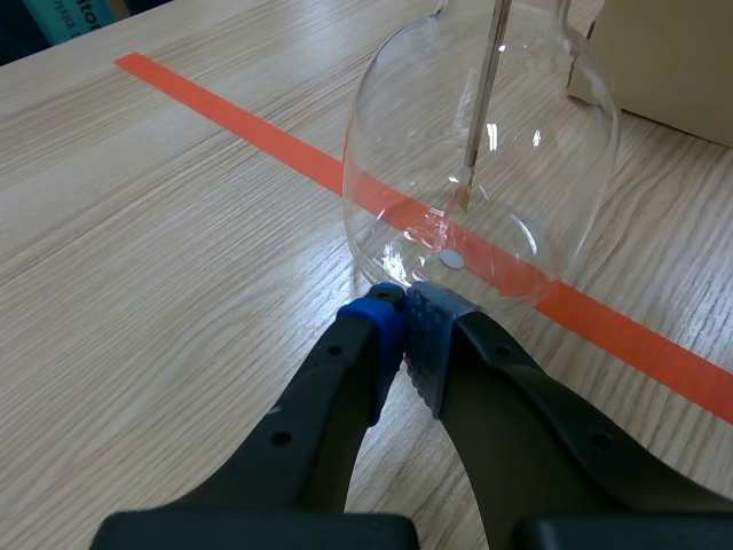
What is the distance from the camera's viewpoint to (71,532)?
13.8cm

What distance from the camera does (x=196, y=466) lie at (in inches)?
5.85

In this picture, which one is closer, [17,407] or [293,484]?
[293,484]

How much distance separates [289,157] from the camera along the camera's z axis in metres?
0.248

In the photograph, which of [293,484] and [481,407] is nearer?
[293,484]

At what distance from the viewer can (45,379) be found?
6.71 inches

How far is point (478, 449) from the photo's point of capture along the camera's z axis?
9.3cm

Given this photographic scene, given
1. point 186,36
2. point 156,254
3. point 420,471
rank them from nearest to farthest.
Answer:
point 420,471 < point 156,254 < point 186,36

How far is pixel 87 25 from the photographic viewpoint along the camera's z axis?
411mm

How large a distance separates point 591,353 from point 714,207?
113mm

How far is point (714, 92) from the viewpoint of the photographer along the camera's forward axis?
0.231m

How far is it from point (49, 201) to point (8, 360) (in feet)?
0.318

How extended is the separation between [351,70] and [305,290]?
0.187 metres

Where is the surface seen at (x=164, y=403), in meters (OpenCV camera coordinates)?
(-0.075, 0.043, 0.163)

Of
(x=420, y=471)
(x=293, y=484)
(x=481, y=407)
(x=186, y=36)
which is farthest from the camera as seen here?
(x=186, y=36)

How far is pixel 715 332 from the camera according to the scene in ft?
0.566

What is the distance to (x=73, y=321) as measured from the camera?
7.35 inches

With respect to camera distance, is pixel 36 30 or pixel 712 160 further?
pixel 36 30

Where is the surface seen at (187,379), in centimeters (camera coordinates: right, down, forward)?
(-6.9, 3.6, 16.8)

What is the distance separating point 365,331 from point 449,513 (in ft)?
0.248

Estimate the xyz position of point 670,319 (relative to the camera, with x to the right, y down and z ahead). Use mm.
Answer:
(119, 13, 177)

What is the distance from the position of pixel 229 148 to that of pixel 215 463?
0.176 m

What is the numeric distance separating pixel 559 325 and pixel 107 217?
0.716 feet
